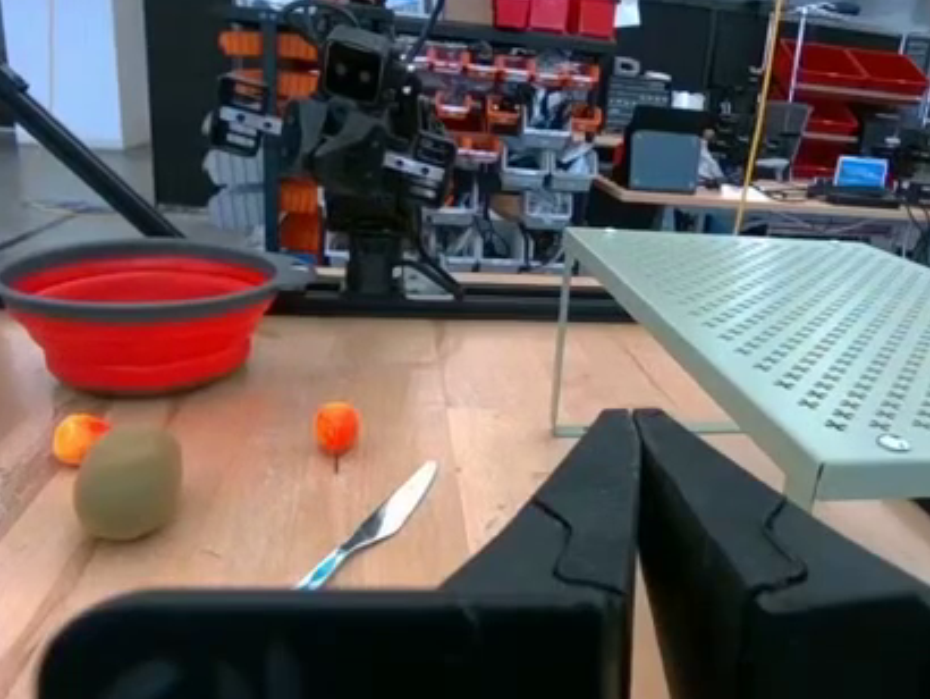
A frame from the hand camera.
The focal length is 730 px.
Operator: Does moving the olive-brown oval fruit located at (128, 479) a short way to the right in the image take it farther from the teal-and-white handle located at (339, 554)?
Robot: no
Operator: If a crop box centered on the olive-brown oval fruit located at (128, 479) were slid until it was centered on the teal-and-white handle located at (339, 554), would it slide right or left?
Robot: right
